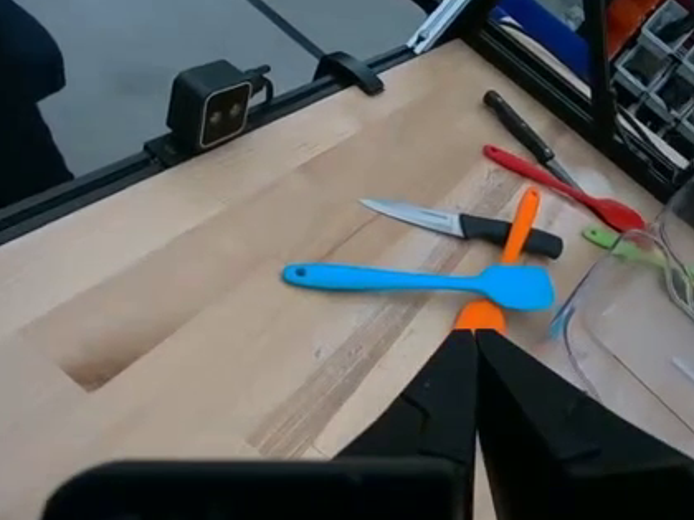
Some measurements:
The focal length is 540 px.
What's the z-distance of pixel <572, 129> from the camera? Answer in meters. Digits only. 0.651
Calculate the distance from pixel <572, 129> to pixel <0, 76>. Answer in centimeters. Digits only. 67.9
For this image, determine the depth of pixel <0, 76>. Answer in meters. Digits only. 0.647
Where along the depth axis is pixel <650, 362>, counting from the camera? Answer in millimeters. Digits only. 427
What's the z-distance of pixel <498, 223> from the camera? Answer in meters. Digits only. 0.447
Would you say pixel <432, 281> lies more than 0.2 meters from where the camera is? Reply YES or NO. YES
